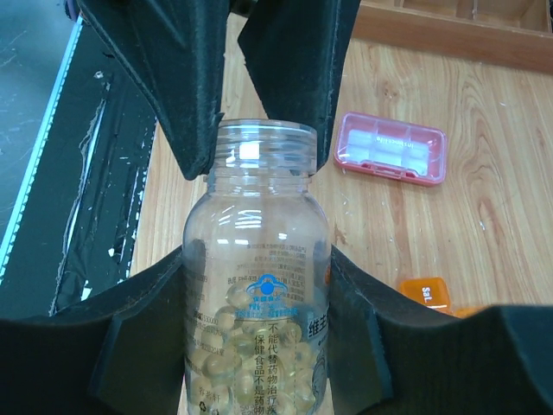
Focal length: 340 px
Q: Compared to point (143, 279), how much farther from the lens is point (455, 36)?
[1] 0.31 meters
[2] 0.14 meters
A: 1
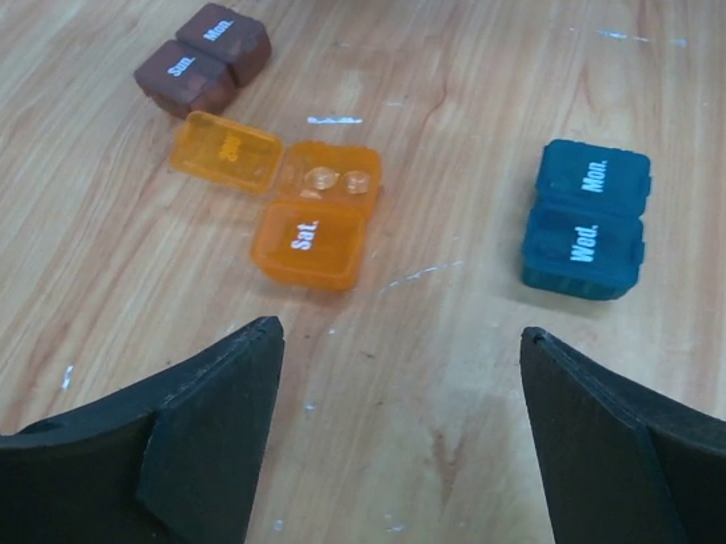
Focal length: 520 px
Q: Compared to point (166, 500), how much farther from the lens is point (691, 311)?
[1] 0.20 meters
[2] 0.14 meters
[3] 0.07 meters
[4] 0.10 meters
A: 4
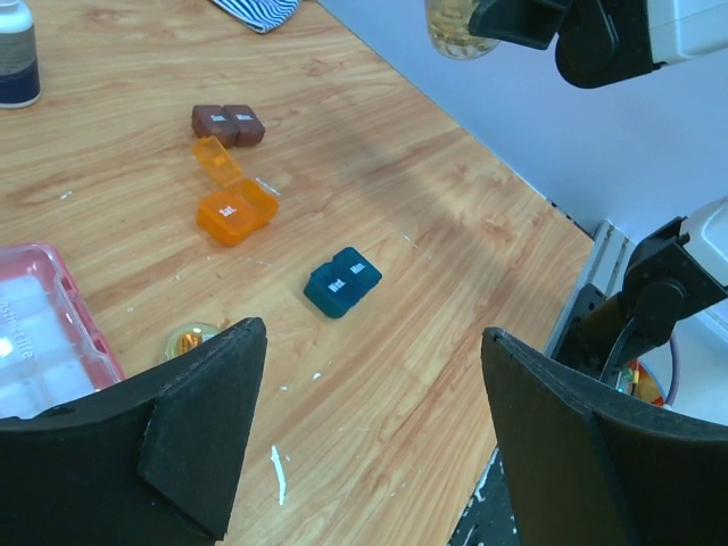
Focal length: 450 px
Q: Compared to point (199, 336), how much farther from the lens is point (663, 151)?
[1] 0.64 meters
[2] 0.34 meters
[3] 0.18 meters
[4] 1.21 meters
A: 2
